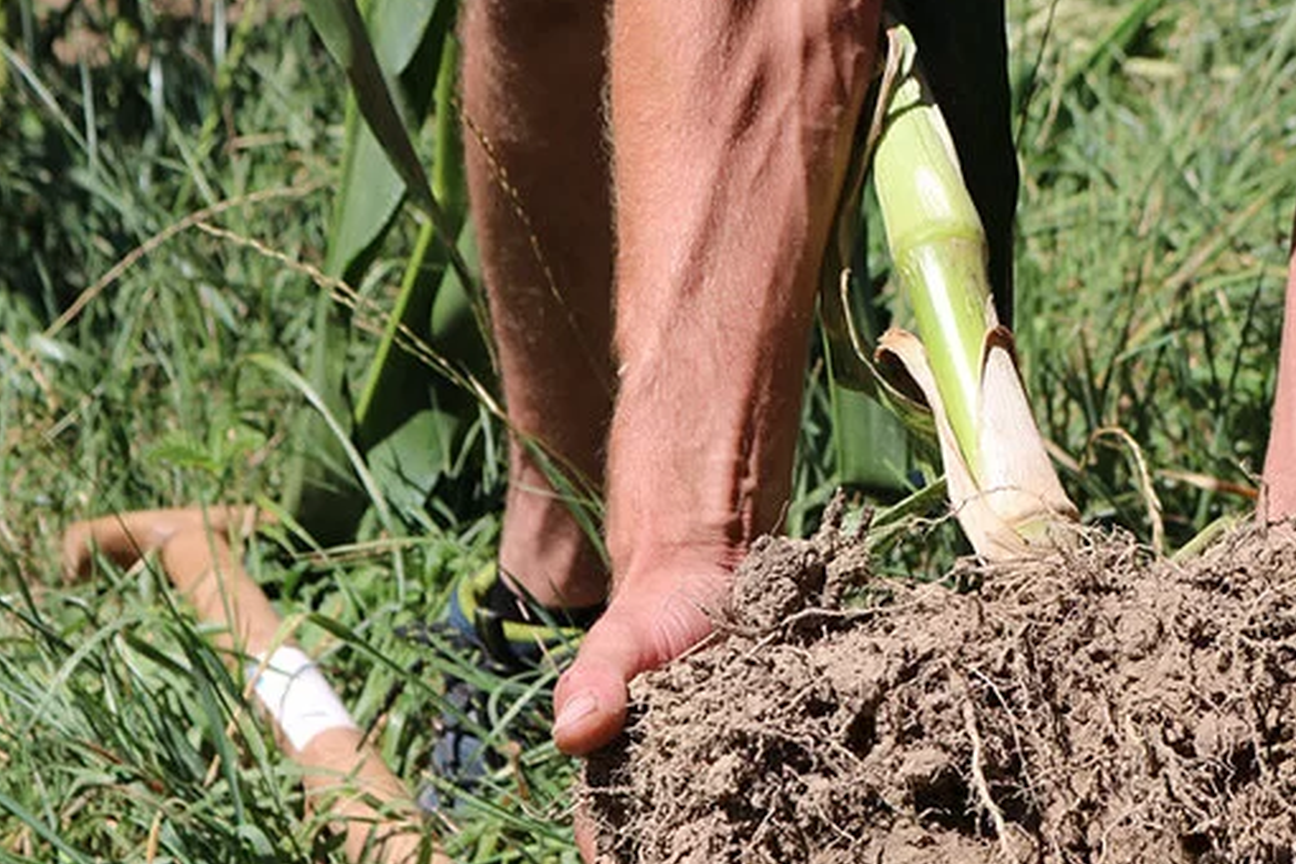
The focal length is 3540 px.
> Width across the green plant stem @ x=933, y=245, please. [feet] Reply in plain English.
Around 0.1 feet across.
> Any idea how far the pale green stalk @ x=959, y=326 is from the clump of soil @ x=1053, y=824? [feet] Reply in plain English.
approx 0.8 feet
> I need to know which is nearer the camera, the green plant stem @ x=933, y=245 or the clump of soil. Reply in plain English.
The closer one is the clump of soil.
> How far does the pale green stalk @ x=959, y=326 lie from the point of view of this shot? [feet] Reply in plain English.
I'd estimate 4.2 feet.
